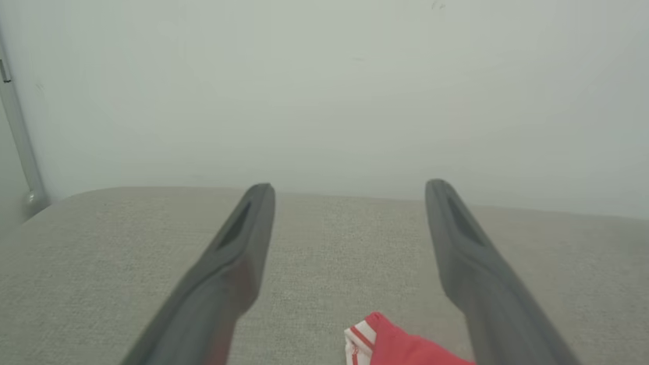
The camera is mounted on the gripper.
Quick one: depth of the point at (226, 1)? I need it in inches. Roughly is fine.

About 23 inches.

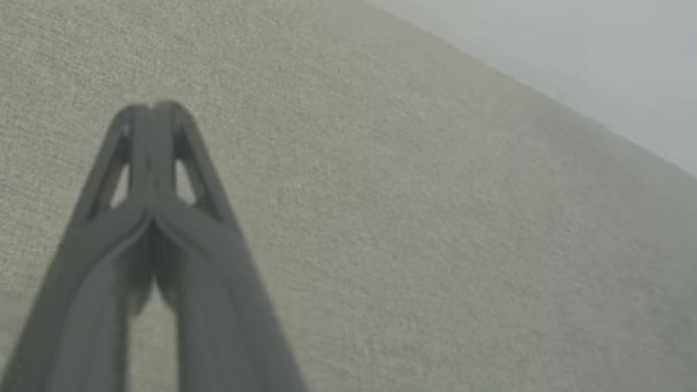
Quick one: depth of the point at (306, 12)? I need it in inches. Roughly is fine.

About 16 inches.

